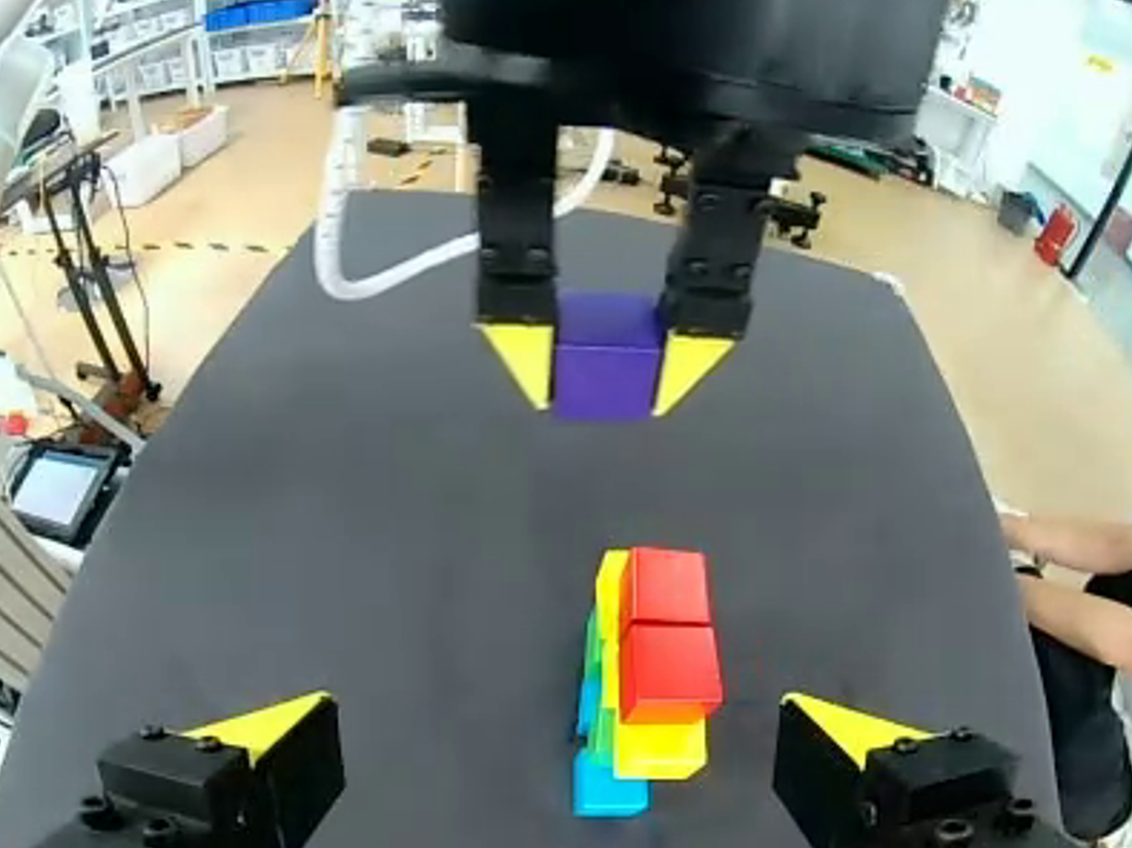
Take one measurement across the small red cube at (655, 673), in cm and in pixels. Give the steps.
True span ~ 3.5 cm
Endpoints: (620, 673), (720, 673)
Span in the image = 720 - 620 = 100 px
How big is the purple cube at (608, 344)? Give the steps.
True span ~ 4.0 cm
Endpoints: (608, 296), (608, 419)
Span in the image = 419 - 296 = 123 px
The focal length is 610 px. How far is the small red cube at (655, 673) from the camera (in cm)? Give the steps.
Depth = focal length * true span / span in the image = 610 * 3.5 / 100 = 21.4 cm
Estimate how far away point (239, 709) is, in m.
0.273
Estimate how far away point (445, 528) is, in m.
0.361
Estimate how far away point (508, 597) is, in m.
0.338
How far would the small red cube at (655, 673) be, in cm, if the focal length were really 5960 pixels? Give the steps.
Depth = focal length * true span / span in the image = 5960 * 3.5 / 100 = 208.6 cm
